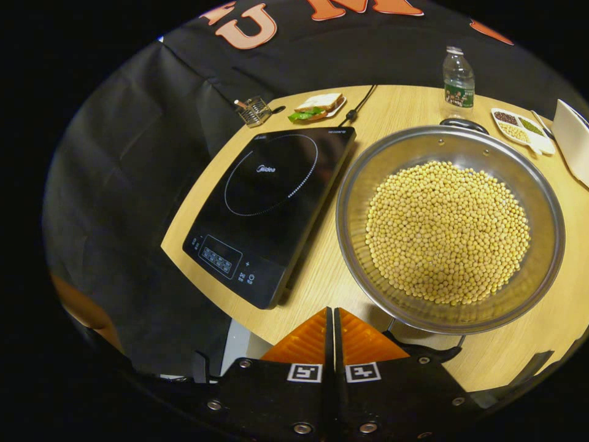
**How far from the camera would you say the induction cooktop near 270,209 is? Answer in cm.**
About 24.9 centimetres.

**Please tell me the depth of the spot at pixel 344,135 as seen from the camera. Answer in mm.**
About 261 millimetres.

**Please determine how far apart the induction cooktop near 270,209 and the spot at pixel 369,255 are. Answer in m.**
About 0.137 metres.

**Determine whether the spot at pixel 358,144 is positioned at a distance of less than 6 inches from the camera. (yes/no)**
No.

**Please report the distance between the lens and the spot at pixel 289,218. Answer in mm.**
About 231 millimetres.

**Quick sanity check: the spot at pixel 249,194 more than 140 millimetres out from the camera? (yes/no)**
Yes.

